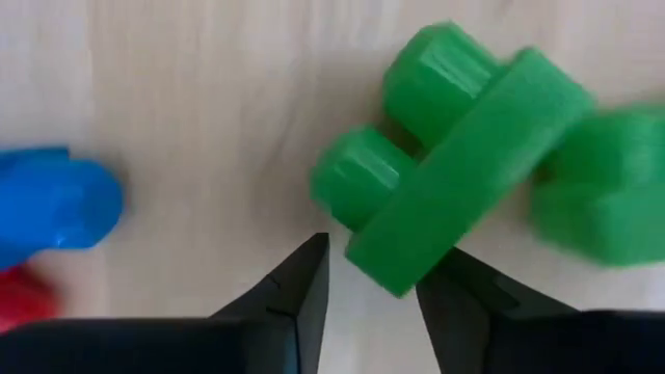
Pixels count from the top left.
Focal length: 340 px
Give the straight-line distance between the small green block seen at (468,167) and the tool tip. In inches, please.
Approx. 1.9 in.
